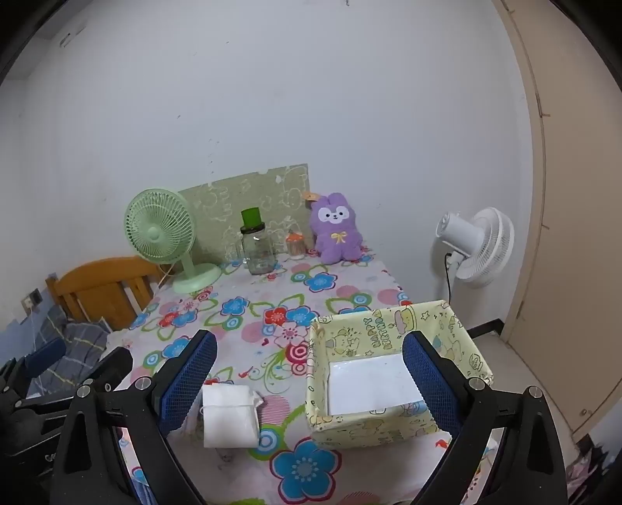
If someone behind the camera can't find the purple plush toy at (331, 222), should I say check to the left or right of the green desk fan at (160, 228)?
Right.
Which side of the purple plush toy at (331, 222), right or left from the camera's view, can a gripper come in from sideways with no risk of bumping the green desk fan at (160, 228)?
Right.
